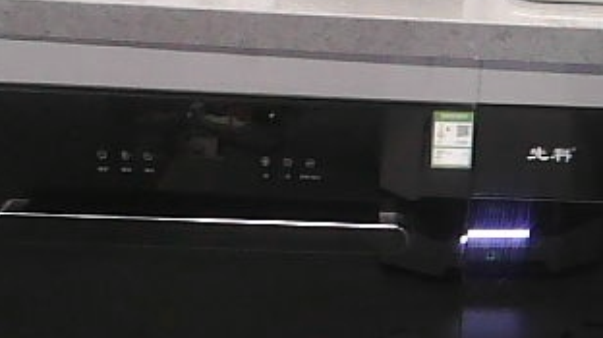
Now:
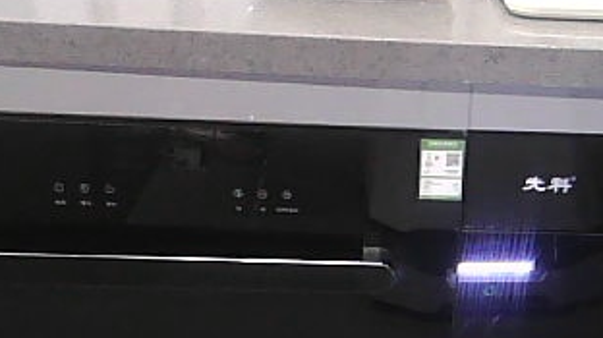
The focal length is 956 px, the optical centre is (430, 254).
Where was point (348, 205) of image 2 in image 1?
[366, 173]
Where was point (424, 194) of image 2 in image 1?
[436, 163]
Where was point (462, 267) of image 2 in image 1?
[470, 232]
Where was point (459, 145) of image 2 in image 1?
[468, 117]
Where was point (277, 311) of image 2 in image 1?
[299, 272]
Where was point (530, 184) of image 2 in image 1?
[534, 154]
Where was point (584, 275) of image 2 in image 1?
[584, 240]
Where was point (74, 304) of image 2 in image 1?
[113, 263]
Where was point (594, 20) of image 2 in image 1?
[594, 3]
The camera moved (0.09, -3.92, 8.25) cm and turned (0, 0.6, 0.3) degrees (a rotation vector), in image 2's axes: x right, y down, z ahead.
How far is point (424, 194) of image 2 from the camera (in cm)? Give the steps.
In image 1: (436, 163)
Lens distortion: small
With the camera's turn undone = (436, 163) rotated by (0, -0.6, -0.3) degrees = (426, 163)
Parallax in y = 163 - 194 = -31 px
Pixels from centre = 163 - 254 = -91 px
Depth = (focal length × move down - pixels from centre × move ahead) / parallax = (956 × (-3.92) - (-91) × 8.25) / (-31) = (-3747.52 - (-750.75)) / (-31) = -2996.77 / (-31) = 96.7 cm
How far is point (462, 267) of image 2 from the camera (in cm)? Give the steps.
In image 1: (470, 232)
Lens distortion: small
With the camera's turn undone = (470, 232) rotated by (0, -0.6, -0.3) degrees = (460, 232)
Parallax in y = 232 - 267 = -35 px
Pixels from centre = 232 - 254 = -22 px
Depth = (focal length × move down - pixels from centre × move ahead) / parallax = (956 × (-3.92) - (-22) × 8.25) / (-35) = (-3747.52 - (-181.5)) / (-35) = -3566.02 / (-35) = 101.9 cm
